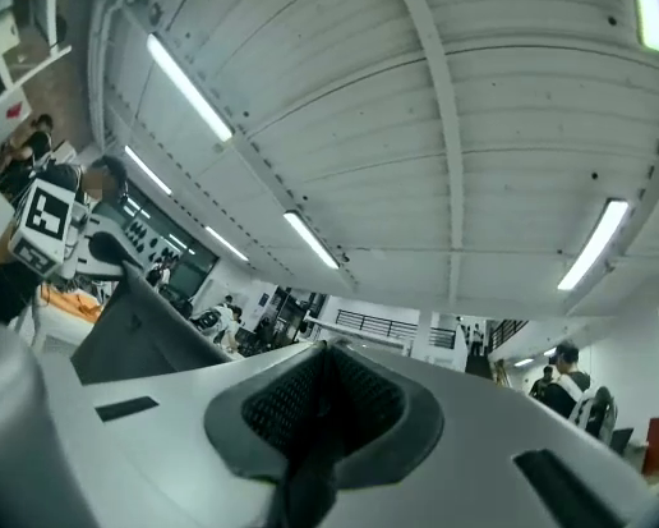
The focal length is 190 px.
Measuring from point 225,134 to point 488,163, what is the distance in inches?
87.47

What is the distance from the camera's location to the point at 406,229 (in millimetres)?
2147

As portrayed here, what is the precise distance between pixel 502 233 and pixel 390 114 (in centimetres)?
165.4

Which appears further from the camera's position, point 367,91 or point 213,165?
point 213,165

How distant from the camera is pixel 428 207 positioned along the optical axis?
1.77 m

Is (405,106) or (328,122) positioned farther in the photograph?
(328,122)

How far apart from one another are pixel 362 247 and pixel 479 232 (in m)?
1.56

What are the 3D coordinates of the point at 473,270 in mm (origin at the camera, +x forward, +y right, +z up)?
(2254, 1948, -114)

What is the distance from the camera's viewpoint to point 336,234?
108.57 inches

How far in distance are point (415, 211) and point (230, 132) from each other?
6.362 ft

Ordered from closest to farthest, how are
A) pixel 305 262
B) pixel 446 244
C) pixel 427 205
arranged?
pixel 427 205
pixel 446 244
pixel 305 262

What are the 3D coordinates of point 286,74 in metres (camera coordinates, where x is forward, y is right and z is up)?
(1.100, -0.348, 1.488)

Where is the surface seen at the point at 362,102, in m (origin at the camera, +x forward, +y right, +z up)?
(1.160, 0.245, 1.211)

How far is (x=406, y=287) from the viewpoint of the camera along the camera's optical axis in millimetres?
3326

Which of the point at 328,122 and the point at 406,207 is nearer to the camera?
the point at 328,122

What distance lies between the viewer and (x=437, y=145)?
1224 mm

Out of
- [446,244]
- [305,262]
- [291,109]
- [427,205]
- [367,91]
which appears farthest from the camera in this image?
[305,262]

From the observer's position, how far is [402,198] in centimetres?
180.1

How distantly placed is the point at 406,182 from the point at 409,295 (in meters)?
2.46

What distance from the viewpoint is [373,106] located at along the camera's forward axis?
115.9 centimetres

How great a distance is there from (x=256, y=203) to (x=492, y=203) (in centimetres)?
303.2

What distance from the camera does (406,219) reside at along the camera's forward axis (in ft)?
6.61

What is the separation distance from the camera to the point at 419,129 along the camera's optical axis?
46.55 inches
